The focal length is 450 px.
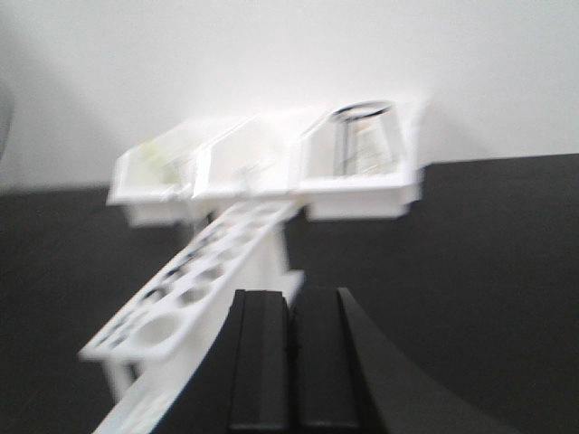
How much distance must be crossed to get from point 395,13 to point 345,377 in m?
0.708

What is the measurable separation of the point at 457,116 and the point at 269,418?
0.736m

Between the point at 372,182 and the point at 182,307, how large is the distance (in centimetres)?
32.9

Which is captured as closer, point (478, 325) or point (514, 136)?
point (478, 325)

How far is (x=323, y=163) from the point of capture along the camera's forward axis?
0.687m

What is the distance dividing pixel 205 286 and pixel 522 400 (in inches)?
9.36

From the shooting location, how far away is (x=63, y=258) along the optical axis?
0.671 metres

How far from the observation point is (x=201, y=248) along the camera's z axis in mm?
401

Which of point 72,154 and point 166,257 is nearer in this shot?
point 166,257

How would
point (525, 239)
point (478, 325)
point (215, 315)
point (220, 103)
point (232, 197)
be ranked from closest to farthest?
point (215, 315)
point (478, 325)
point (525, 239)
point (232, 197)
point (220, 103)

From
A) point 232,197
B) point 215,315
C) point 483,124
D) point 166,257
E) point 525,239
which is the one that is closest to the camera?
point 215,315

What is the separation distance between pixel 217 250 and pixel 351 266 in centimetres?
18.4

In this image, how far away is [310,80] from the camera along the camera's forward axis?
0.783m

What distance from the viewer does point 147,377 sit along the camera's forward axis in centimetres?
34.9

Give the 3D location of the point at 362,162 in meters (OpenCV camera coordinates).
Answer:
(0.105, -0.059, 0.643)

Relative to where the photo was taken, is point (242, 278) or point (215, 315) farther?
point (242, 278)

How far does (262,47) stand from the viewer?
2.575 feet

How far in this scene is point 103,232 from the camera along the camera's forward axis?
0.735 meters

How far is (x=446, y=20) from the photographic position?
0.677 meters

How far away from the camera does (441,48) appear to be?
0.696 meters

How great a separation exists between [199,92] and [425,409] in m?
0.852

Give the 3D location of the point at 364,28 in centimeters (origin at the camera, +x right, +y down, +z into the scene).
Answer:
(12.0, -28.0, 71.9)

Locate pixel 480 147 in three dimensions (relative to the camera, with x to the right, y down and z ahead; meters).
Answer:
(0.314, -0.092, 0.739)
